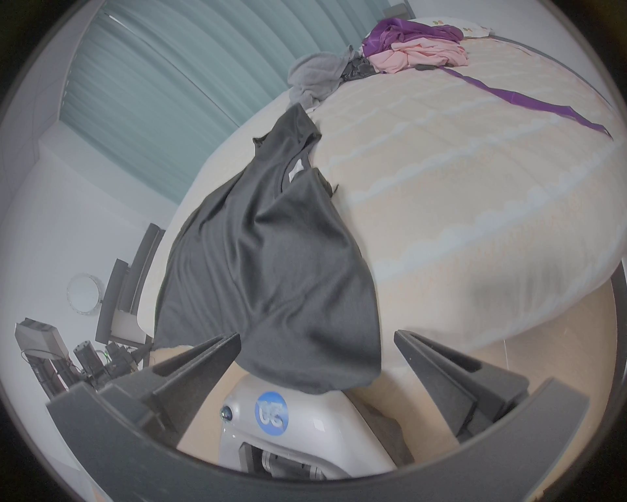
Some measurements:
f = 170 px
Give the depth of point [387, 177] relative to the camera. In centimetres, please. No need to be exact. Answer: 15 cm
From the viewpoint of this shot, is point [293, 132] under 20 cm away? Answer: No
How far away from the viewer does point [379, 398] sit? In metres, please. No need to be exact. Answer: 0.09 m
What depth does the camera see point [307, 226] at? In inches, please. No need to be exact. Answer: 7 in
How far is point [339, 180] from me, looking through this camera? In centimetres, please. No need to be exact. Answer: 18 cm
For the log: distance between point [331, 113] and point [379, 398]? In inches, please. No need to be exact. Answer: 16 in
